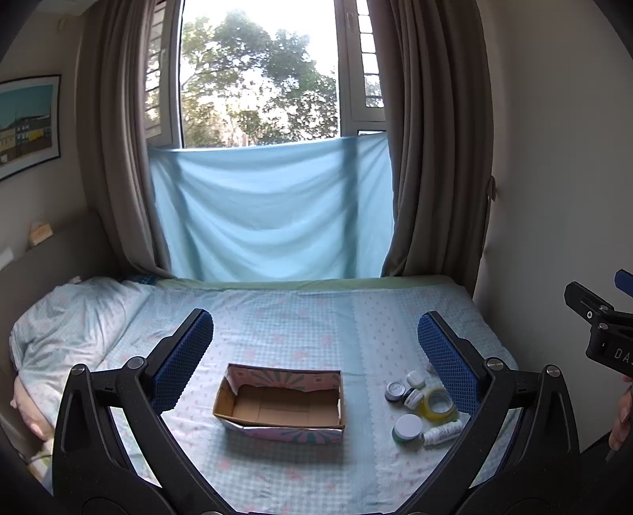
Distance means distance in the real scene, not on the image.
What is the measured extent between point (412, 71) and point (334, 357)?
1079 millimetres

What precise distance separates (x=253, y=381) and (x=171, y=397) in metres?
0.655

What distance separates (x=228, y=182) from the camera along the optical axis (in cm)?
116.1

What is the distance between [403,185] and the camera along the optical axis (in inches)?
37.15

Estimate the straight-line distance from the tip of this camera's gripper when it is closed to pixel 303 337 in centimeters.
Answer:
74.8

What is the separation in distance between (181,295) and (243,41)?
133.1 centimetres

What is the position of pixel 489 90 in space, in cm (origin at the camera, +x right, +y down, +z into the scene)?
(75.5, -66.5, 70.4)

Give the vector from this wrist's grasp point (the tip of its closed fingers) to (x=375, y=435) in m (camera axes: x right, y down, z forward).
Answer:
(0.150, 0.461, 0.338)

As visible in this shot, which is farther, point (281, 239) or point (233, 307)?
point (281, 239)

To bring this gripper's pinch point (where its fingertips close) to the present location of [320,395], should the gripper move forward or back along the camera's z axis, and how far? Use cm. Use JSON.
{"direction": "forward", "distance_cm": 46.4}

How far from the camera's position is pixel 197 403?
21.51 inches

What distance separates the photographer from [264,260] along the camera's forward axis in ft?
4.370

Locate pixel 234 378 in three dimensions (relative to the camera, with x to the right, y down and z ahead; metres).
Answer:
(-0.238, 0.390, 0.594)

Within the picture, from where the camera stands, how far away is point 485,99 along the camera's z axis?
2.386 feet

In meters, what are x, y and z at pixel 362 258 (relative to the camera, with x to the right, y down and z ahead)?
(0.253, 0.090, 1.326)

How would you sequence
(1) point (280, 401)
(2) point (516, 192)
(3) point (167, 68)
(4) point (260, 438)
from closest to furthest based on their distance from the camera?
(4) point (260, 438), (1) point (280, 401), (2) point (516, 192), (3) point (167, 68)

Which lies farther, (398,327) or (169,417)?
(398,327)

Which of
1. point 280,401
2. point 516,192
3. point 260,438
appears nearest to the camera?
point 260,438

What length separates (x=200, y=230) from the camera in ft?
4.176

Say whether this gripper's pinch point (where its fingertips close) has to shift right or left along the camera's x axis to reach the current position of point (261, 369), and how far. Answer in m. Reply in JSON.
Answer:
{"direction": "left", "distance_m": 0.152}

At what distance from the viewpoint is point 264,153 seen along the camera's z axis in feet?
3.625

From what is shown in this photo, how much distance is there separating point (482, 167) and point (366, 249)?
0.742 m

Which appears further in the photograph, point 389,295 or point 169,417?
point 389,295

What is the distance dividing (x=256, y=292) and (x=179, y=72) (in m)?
1.269

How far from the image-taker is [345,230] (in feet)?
4.124

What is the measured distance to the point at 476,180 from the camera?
901mm

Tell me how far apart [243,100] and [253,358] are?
1163mm
